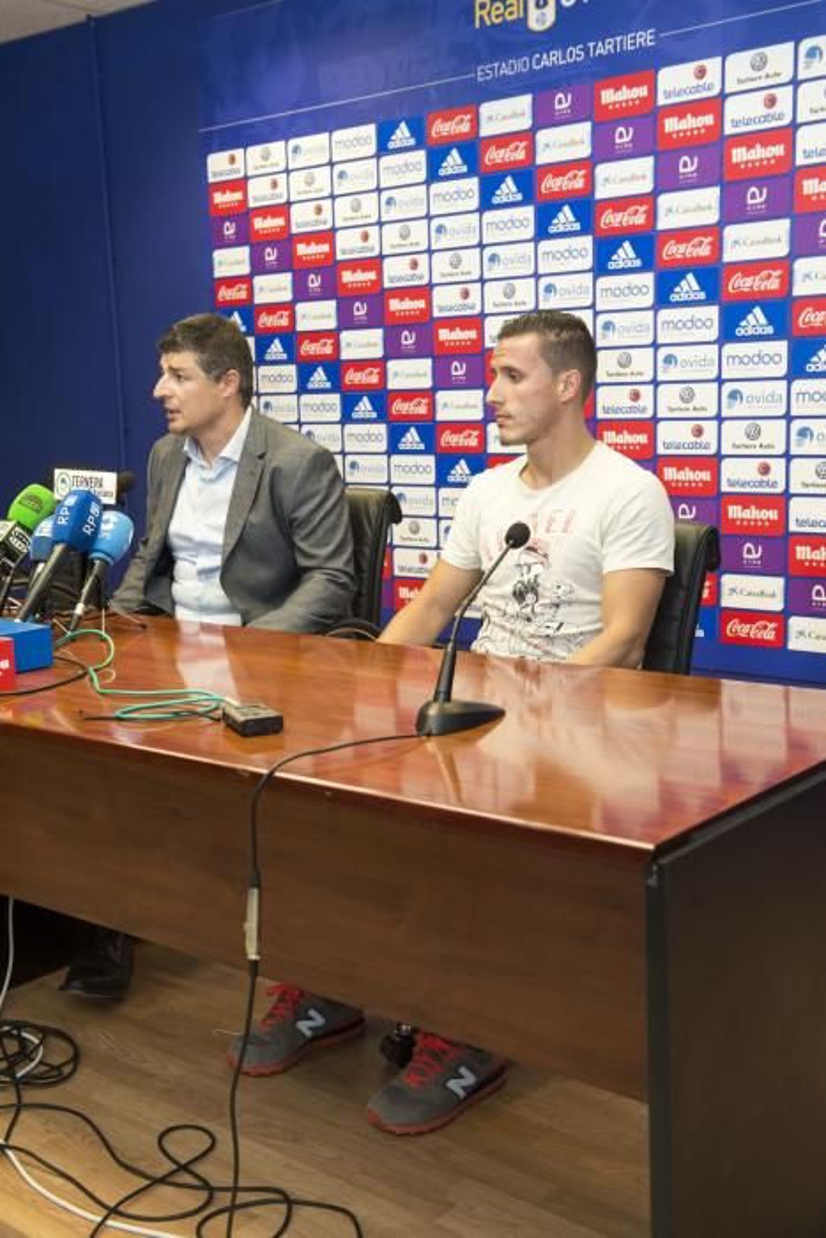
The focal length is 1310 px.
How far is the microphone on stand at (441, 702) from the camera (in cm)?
153.7
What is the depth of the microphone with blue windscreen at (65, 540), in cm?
213.1
